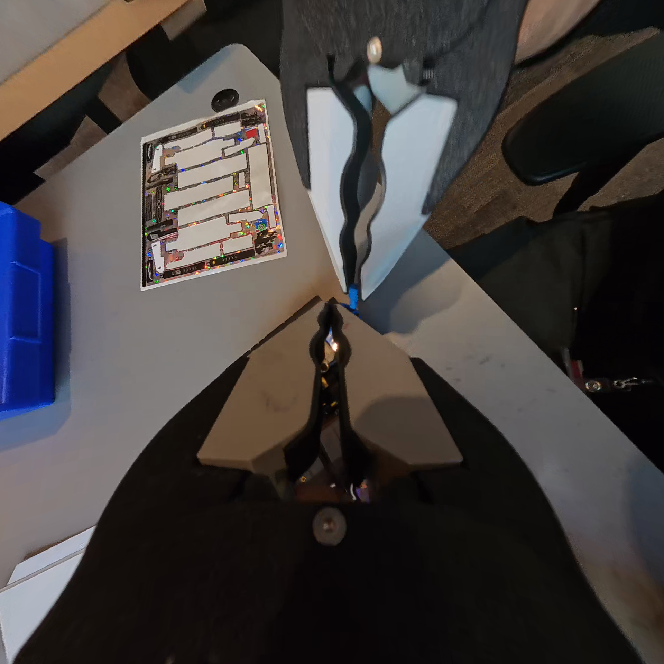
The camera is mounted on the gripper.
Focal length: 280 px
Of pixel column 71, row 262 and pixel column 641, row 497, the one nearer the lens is pixel column 641, row 497.
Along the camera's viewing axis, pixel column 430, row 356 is 228 millimeters out.
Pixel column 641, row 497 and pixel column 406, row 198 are 248 millimeters apart.
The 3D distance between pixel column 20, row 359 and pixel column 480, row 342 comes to 397 millimeters.
